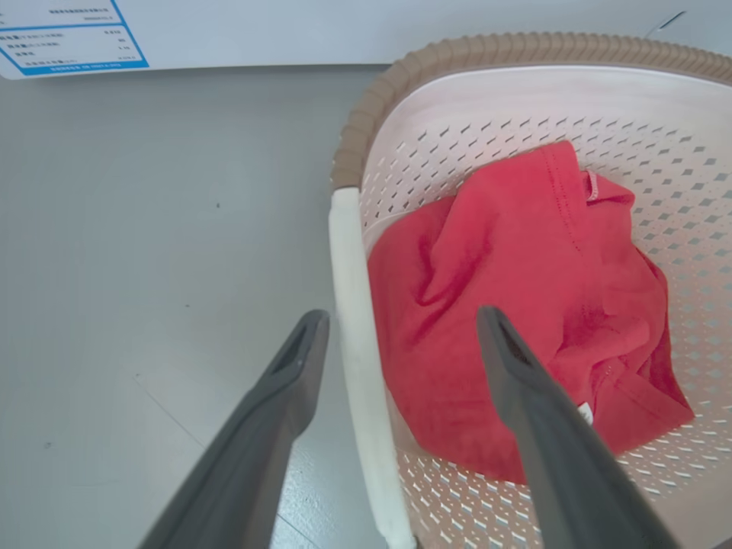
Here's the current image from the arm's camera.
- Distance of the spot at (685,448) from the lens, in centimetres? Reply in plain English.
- 21.2 centimeters, roughly.
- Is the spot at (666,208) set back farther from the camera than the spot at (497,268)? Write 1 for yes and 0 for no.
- 1
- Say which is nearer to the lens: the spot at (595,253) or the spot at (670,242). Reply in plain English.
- That would be the spot at (595,253).
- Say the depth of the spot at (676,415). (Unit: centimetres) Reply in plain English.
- Roughly 22.7 centimeters from the viewpoint.
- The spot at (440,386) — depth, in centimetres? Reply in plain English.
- It's 21.2 centimeters away.
